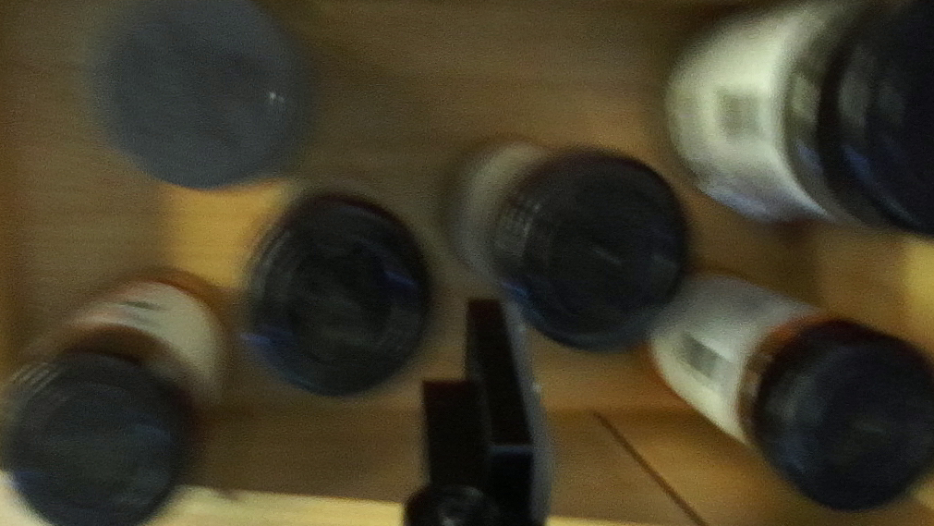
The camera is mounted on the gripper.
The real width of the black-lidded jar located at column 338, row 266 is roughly 4.0 cm.
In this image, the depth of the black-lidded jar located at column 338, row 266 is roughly 21.0 cm.
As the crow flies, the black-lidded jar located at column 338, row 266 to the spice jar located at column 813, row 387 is 11.8 cm.
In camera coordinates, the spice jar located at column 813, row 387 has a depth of 23.2 cm.
